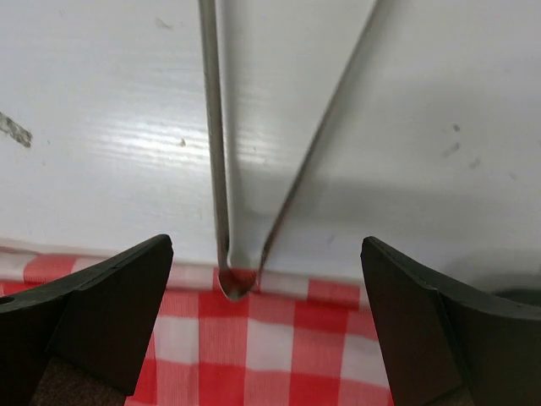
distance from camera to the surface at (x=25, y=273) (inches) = 7.7
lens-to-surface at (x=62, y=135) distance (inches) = 7.7
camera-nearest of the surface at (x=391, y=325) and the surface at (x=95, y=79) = surface at (x=391, y=325)
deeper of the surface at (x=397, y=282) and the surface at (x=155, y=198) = surface at (x=155, y=198)
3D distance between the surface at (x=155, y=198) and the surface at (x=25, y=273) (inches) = 3.6
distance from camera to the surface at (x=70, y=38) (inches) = 7.4
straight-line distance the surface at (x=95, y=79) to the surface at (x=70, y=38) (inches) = 1.0
